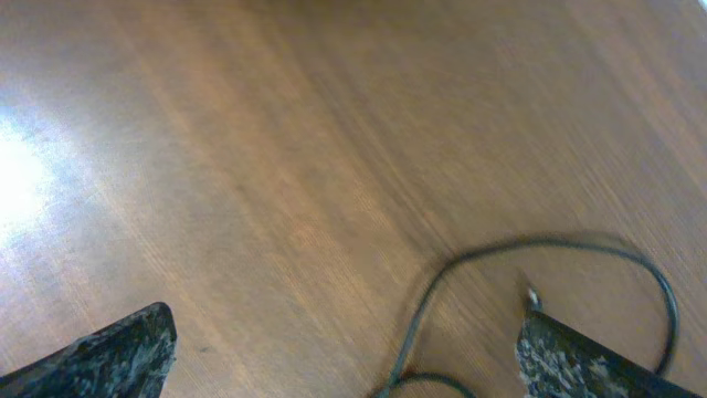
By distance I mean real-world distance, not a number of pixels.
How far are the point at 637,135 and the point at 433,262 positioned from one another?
252mm

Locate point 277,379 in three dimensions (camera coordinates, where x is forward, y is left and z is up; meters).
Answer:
(0.272, 0.059, -0.137)

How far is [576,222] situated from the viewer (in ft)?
1.088

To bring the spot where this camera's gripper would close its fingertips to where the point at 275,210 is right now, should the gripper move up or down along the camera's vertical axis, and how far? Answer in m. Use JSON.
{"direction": "up", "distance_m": 0.025}

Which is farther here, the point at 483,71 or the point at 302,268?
the point at 483,71

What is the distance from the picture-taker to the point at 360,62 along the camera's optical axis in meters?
0.314

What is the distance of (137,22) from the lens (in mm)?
285

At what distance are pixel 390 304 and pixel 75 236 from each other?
24.4 centimetres

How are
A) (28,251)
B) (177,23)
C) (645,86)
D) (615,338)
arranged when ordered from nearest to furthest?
(28,251)
(177,23)
(615,338)
(645,86)

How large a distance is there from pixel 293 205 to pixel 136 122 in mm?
137

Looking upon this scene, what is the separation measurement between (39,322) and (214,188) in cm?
15.1

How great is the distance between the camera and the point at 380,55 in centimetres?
31.8

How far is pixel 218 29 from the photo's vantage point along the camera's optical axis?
0.296 meters

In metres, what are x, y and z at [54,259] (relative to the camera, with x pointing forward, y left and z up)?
(0.256, 0.217, -0.043)

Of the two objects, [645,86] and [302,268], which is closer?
[302,268]

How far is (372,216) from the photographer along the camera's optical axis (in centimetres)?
30.0

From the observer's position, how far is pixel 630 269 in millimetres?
336

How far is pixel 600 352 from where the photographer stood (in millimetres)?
71

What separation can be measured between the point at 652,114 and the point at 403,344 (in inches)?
13.40

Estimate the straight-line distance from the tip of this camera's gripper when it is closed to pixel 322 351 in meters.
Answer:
0.205

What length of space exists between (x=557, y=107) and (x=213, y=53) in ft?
1.038

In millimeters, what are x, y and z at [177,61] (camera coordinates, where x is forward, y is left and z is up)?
(287, 143, 111)

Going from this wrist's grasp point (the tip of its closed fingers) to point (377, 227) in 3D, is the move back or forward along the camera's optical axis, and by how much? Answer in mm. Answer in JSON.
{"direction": "forward", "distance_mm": 204}

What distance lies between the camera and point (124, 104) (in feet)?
0.907

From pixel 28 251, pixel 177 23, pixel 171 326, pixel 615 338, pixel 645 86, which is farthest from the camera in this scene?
pixel 645 86

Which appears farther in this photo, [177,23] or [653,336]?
[653,336]

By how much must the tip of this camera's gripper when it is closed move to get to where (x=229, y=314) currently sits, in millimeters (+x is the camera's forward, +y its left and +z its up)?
(177, 94, -54)
